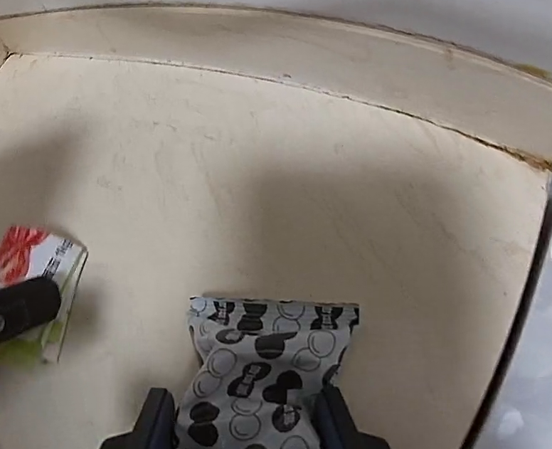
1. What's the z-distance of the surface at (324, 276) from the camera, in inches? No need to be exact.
Somewhere near 6 inches.
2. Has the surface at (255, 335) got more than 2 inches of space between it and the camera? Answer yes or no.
yes
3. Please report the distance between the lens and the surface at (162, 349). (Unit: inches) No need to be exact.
6 inches.
